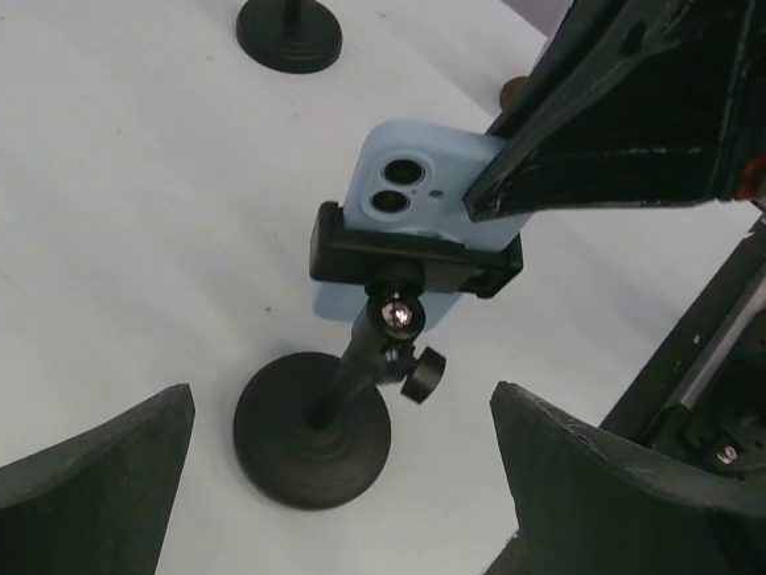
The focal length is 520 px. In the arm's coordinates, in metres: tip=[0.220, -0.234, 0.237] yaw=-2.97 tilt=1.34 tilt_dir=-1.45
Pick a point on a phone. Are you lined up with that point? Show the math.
Phone: pixel (417, 168)
Where the gripper would land if lowered straight down: (281, 492)
Gap right in the picture: about 0.030 m
Gap up in the picture: about 0.086 m
Picture right, in the arm's axes = (cos(yaw), sin(yaw)) = (cos(-2.97), sin(-2.97)) = (-0.985, -0.171)
Picture up, in the arm's axes = (-sin(yaw), cos(yaw)) = (0.171, -0.985)
Move = gap right * picture right + gap up * picture up = 0.030 * (-0.985, -0.171) + 0.086 * (0.171, -0.985) = (-0.015, -0.090) m
Target = tip + move = (0.220, -0.234) + (-0.015, -0.090) = (0.205, -0.324) m
Length of the move = sqrt((-0.015)^2 + (-0.090)^2) = 0.091 m
Lined up (within 0.02 m)? 0.091 >= 0.02, so no
